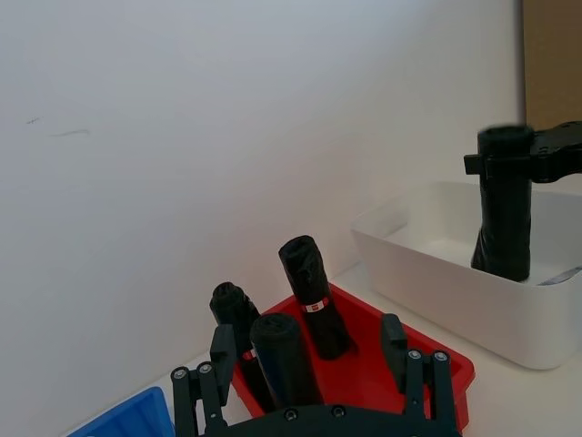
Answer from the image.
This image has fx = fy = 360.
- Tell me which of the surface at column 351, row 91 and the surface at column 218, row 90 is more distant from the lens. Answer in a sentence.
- The surface at column 351, row 91 is deeper.
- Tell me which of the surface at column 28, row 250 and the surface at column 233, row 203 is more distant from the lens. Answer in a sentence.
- The surface at column 233, row 203 is deeper.
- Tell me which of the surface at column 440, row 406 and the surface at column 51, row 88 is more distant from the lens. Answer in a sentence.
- The surface at column 51, row 88 is deeper.
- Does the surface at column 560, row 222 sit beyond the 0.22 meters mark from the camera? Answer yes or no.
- Yes
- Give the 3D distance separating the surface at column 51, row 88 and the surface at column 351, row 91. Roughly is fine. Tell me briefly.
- Roughly 0.41 meters in a straight line.
